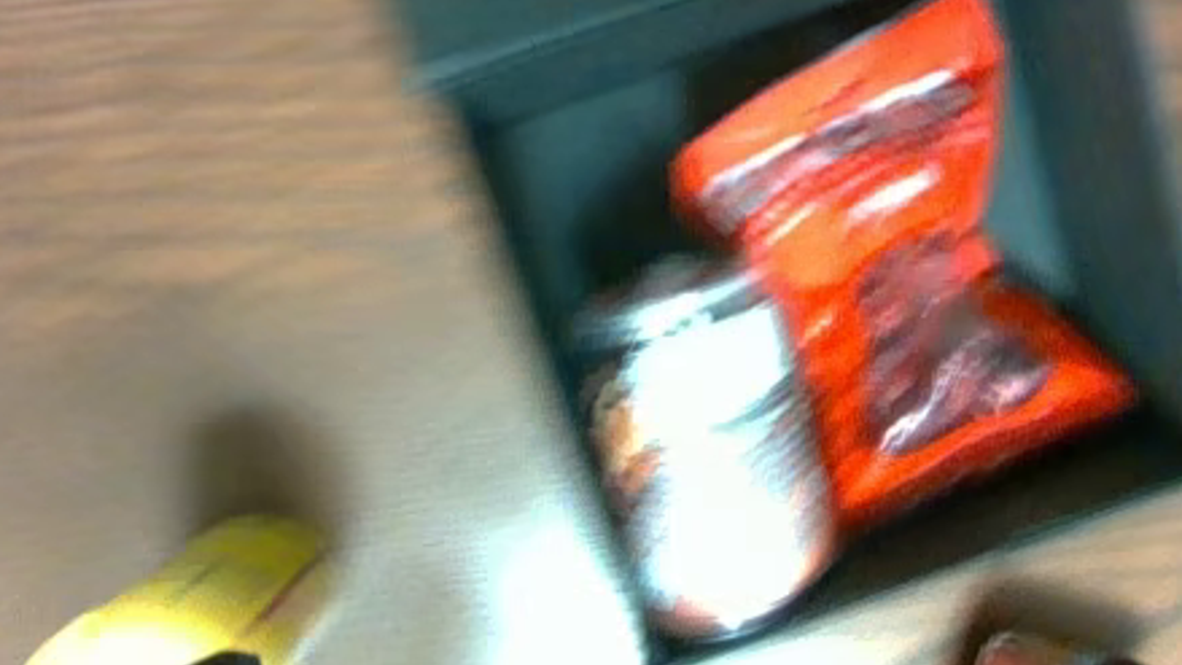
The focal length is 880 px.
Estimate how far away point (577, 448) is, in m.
0.267
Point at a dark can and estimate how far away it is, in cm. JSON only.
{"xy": [693, 394], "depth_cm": 25.3}
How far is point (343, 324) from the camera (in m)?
0.313
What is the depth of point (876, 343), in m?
0.288
